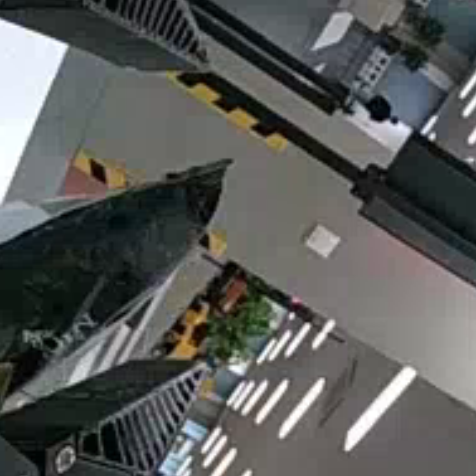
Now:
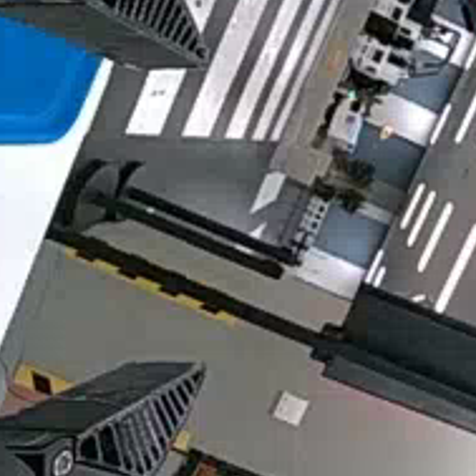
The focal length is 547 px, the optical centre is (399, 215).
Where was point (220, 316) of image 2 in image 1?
[271, 139]
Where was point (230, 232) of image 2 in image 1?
[290, 61]
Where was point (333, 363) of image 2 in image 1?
[372, 203]
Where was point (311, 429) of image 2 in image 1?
[338, 263]
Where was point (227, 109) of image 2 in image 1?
out of view
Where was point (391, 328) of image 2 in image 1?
[435, 181]
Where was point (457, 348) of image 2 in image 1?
out of view
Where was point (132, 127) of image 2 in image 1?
out of view
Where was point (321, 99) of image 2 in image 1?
out of view
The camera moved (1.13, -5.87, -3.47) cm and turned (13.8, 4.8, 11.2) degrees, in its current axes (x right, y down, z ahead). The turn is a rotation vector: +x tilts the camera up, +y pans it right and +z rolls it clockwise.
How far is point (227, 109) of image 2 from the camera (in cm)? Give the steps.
Same point in image 1: out of view, so can't triangulate
Depth by eye ≈ 361.0 cm
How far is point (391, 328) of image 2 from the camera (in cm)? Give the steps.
Same point in image 1: (435, 181)
Lens distortion: small
With the camera's turn undone = (435, 181) rotated by (-13.8, -4.8, -11.2) degrees = (395, 311)
Disparity in y = 311 − 328 = -17 px
Pixels from centre = 311 − 215 = 96 px
Depth = (focal length × move down − pixels from centre × move ahead) / disparity = (547 × (-5.87) − 96 × (-3.47)) / (-17) = (-3210.89 − (-333.12)) / (-17) = -2877.77 / (-17) = 169.3 cm
